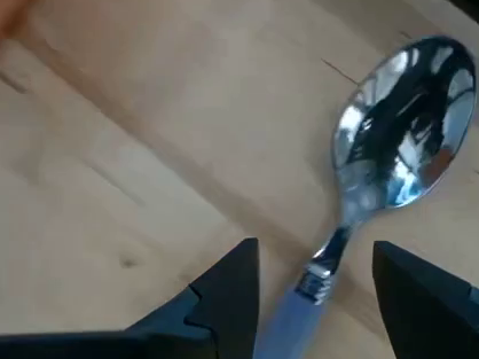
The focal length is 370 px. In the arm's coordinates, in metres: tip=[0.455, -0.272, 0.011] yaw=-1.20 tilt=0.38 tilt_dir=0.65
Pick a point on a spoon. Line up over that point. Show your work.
Spoon: at (410, 87)
Going straight down, the gripper lands at: (327, 250)
Error right in the picture ≈ 0.024 m
Error up in the picture ≈ 0.048 m
Picture right, in the arm's axes = (cos(yaw), sin(yaw)) = (cos(-1.20), sin(-1.20)) = (0.362, -0.932)
Picture up, in the arm's axes = (-sin(yaw), cos(yaw)) = (0.932, 0.362)
Move = error right × picture right + error up × picture up = 0.024 × (0.362, -0.932) + 0.048 × (0.932, 0.362) = (0.053, -0.005) m
Target = tip + move = (0.455, -0.272) + (0.053, -0.005) = (0.508, -0.277) m
Distance to move = √(0.053² + (-0.005)²) = 0.053 m
Lined up to begin with (within 0.02 m)? 0.053 ≥ 0.02, so no
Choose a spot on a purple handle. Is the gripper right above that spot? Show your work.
Purple handle: at (283, 335)
Going straight down, the gripper lands at: (327, 250)
Error right in the picture ≈ -0.014 m
Error up in the picture ≈ -0.027 m
Picture right, in the arm's axes = (cos(yaw), sin(yaw)) = (cos(-1.20), sin(-1.20)) = (0.362, -0.932)
Picture up, in the arm's axes = (-sin(yaw), cos(yaw)) = (0.932, 0.362)
Move = error right × picture right + error up × picture up = -0.014 × (0.362, -0.932) + (-0.027) × (0.932, 0.362) = (-0.030, 0.003) m
Target = tip + move = (0.455, -0.272) + (-0.030, 0.003) = (0.425, -0.269) m
Distance to move = √((-0.030)² + 0.003²) = 0.030 m
Lined up (within 0.02 m)? 0.030 ≥ 0.02, so no
